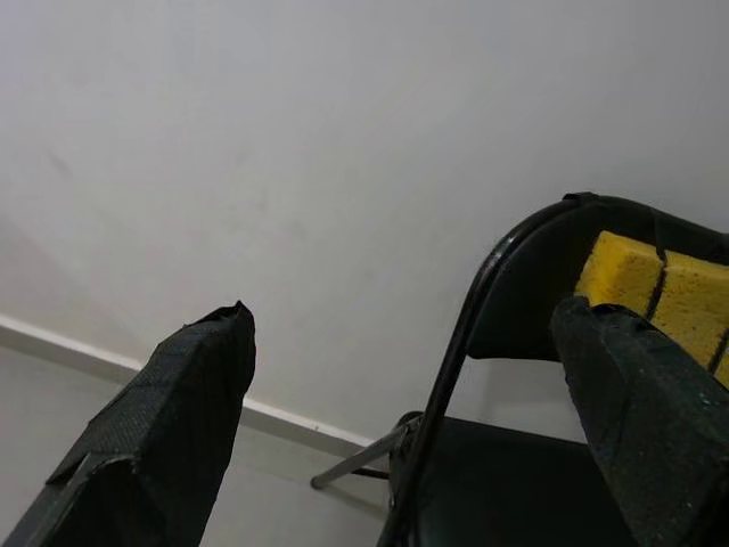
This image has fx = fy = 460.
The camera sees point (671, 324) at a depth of 41.9 centimetres.
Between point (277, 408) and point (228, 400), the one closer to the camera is point (228, 400).
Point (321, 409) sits 87.2 centimetres from the camera.
